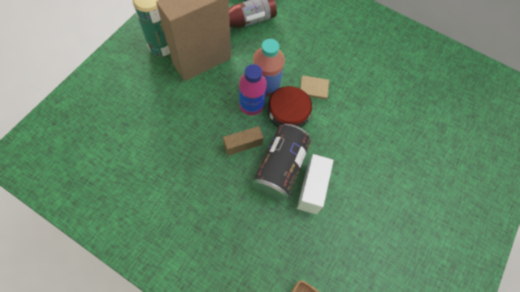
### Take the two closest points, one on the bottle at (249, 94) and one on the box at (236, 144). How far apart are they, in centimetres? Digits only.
4.0

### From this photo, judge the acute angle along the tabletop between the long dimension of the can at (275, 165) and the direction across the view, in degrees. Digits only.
66

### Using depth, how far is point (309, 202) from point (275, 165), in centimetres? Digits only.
8.4

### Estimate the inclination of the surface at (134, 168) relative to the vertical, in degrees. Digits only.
90

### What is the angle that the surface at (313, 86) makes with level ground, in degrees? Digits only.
0

